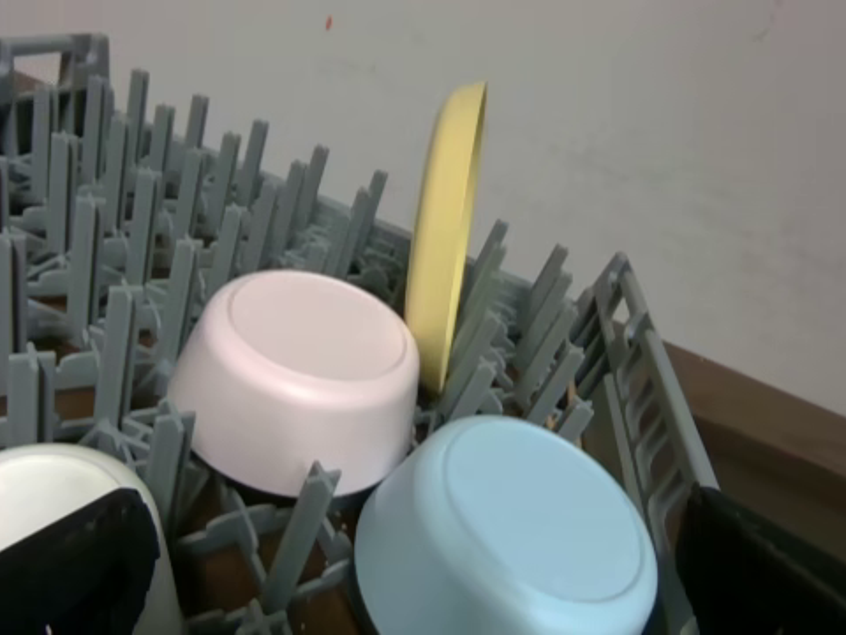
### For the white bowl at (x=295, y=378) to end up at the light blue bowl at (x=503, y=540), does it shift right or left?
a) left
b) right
b

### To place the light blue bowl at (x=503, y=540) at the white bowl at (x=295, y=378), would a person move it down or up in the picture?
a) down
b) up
b

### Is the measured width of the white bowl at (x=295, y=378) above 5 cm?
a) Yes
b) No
a

